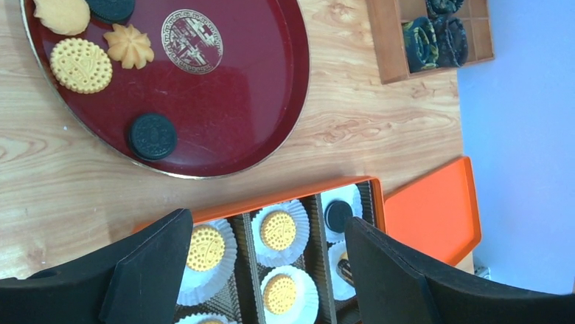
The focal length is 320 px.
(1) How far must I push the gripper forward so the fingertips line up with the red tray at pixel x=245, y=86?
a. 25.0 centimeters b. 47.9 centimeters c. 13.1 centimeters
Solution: a
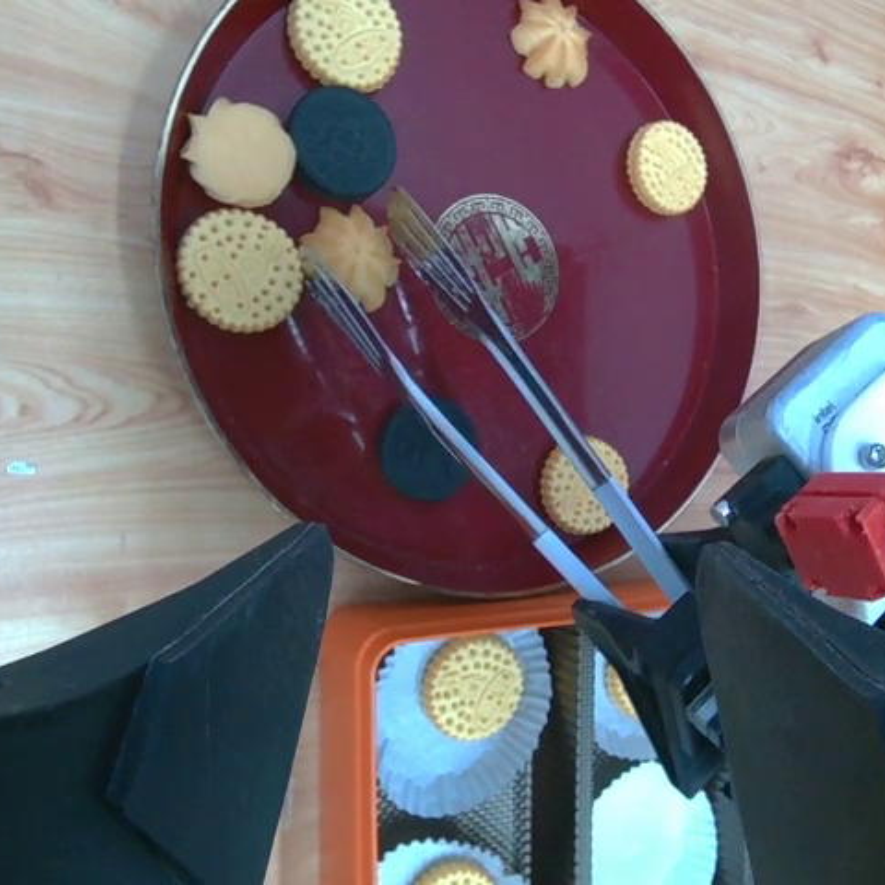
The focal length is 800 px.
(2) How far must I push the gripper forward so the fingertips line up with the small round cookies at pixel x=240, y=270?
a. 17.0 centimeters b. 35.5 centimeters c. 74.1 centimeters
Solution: a
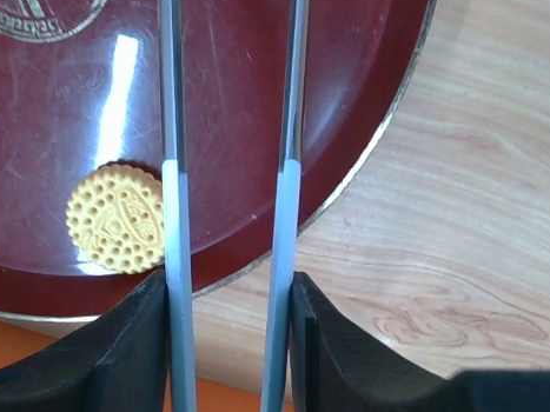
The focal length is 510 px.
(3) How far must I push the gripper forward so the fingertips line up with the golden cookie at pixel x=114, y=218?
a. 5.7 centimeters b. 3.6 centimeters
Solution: a
